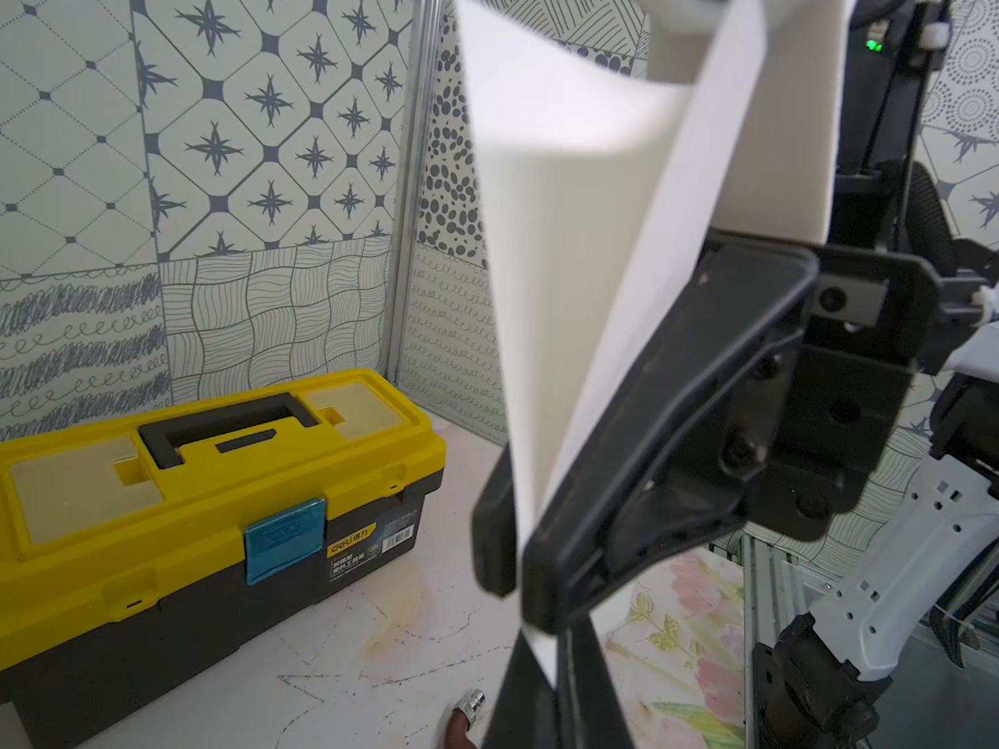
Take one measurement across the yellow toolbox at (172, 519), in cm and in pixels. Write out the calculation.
Physical span ≈ 21.6 cm
Endpoints: (114, 420), (245, 641)
Span in pixels = √((245 - 114)² + (641 - 420)²) = 257 px
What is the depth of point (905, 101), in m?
0.171
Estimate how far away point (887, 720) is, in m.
0.552
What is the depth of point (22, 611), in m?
0.280
